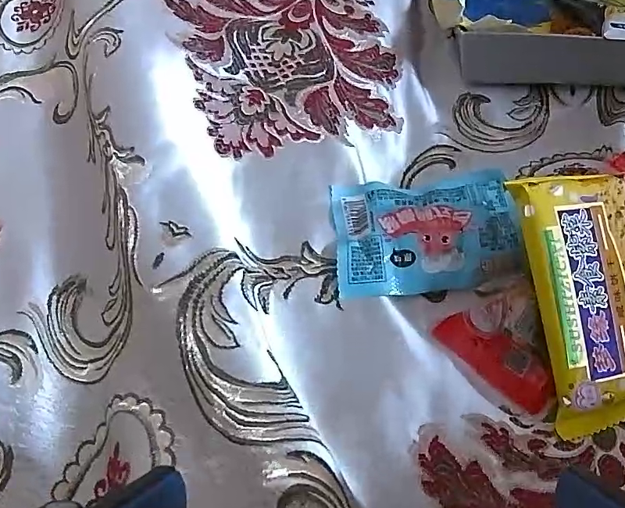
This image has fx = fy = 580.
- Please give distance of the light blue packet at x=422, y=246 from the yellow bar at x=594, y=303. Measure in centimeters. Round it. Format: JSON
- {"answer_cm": 8}
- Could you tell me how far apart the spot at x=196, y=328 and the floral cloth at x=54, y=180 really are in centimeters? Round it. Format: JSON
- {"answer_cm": 15}
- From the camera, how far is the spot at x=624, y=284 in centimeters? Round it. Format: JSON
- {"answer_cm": 21}
